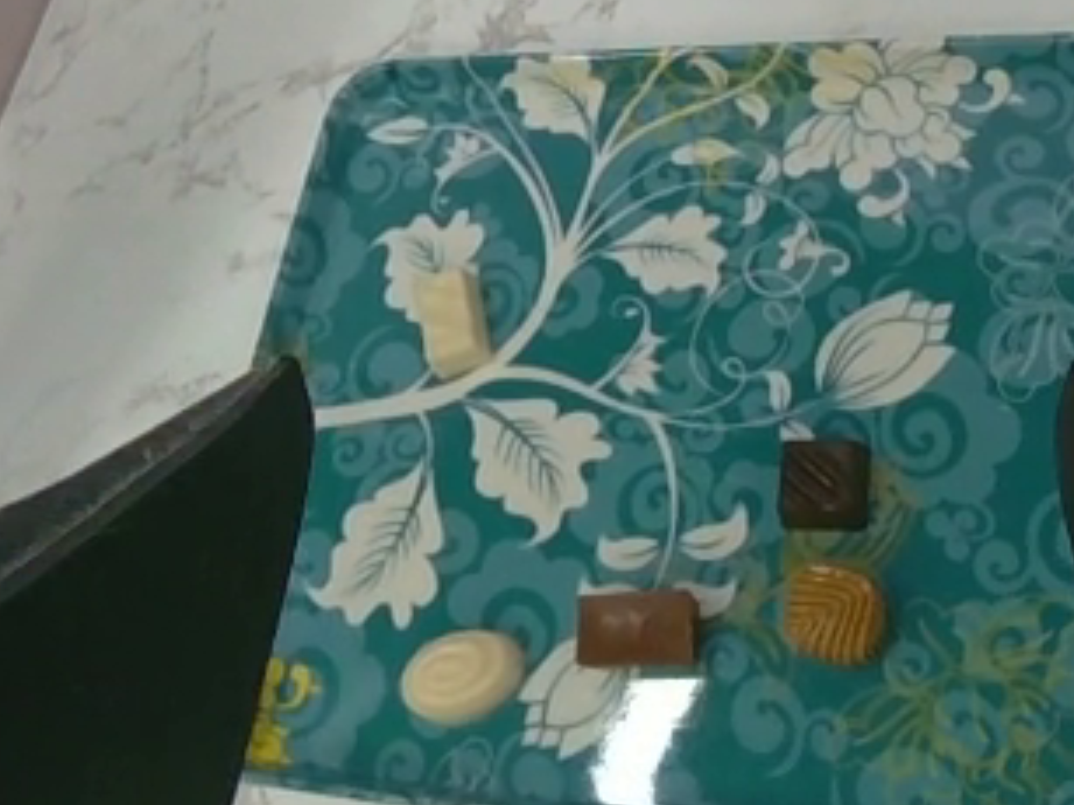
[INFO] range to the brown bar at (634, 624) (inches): 16
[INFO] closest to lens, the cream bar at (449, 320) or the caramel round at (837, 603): caramel round
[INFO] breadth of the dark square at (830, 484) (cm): 3
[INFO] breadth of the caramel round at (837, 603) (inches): 1
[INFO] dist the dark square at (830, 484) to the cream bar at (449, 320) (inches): 6
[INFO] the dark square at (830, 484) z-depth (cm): 41
